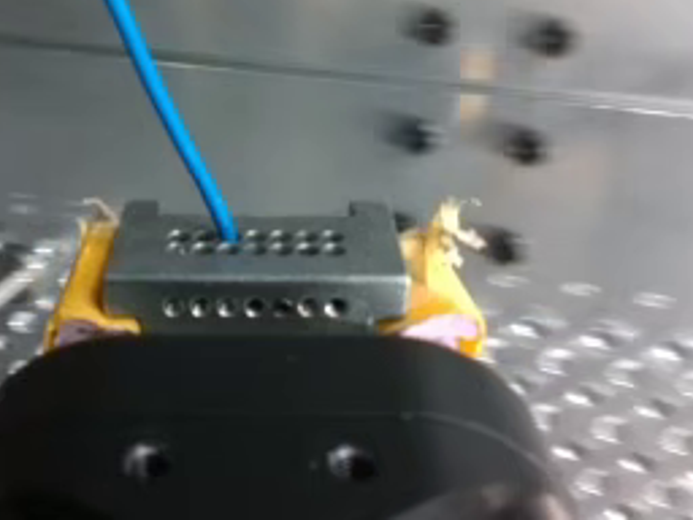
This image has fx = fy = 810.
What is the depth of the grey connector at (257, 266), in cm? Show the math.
True span ≈ 4.2 cm
Edges: (106, 266), (404, 266)
Span in the image = 404 − 106 = 298 px
Depth = focal length × true span ÷ span in the image = 810 × 4.2 ÷ 298 = 11.4 cm
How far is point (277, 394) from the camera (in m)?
0.08
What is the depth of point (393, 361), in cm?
8.3
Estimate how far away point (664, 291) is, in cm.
23.1
